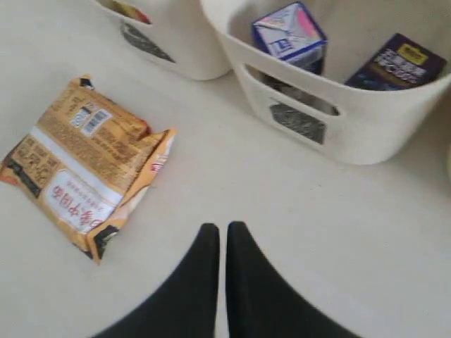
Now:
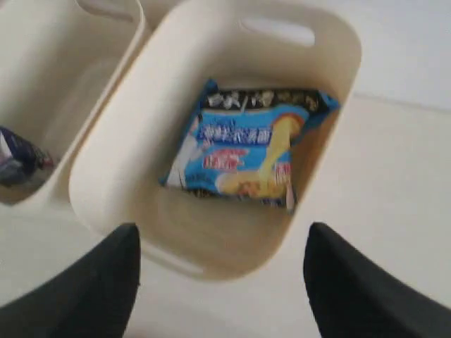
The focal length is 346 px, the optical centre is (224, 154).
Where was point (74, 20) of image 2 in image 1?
out of view
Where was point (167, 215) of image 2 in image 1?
out of view
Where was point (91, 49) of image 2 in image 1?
out of view
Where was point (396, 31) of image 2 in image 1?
out of view
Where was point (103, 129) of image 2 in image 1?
out of view
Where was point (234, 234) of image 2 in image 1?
out of view
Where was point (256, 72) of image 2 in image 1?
out of view
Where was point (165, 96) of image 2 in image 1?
out of view
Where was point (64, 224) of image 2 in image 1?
[304, 156]
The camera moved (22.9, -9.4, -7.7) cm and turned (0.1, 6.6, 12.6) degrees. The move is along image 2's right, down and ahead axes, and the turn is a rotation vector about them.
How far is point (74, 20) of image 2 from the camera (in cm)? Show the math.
Same point in image 1: out of view, so can't triangulate
Depth ≈ 42.1 cm
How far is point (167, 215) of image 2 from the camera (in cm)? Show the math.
Same point in image 1: out of view, so can't triangulate
Depth ≈ 38.7 cm
